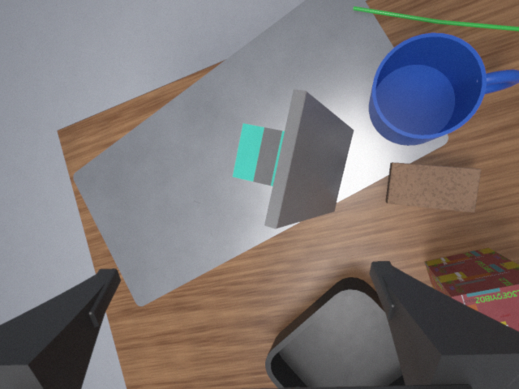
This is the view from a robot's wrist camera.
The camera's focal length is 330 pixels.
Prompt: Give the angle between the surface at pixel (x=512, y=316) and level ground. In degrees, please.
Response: 0

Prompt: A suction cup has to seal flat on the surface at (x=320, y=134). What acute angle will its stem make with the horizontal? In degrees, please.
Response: 11

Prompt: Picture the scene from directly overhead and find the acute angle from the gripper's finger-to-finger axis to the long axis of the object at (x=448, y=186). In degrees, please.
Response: 7

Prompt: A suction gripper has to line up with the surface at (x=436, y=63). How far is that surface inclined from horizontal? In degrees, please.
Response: 90

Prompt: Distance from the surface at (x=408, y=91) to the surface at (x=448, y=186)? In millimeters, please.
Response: 106

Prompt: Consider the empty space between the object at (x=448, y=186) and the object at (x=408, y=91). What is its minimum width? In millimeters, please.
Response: 19

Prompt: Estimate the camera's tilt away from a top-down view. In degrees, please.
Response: 17

